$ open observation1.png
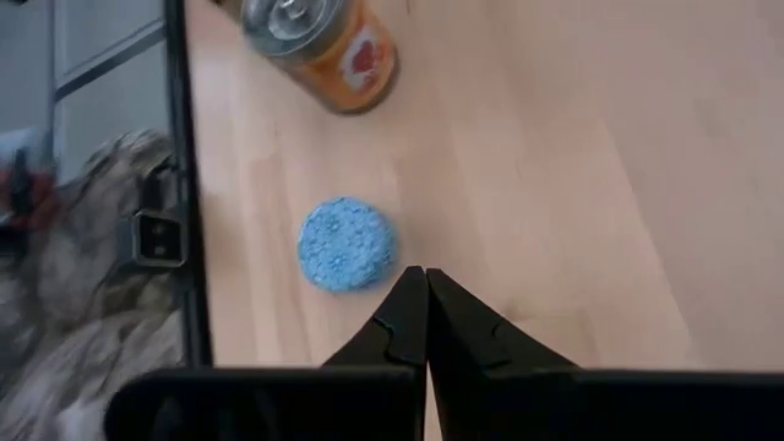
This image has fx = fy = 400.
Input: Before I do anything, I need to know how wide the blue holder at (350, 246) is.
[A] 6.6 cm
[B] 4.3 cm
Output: [A] 6.6 cm
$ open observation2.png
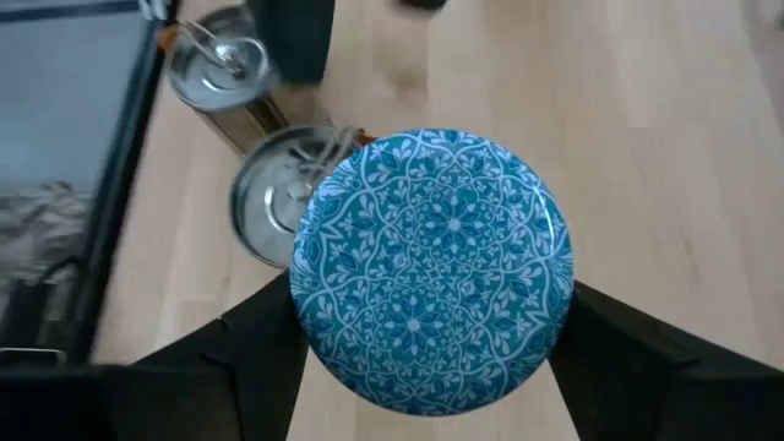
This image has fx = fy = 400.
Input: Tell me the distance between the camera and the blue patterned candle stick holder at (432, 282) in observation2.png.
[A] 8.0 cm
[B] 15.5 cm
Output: [A] 8.0 cm
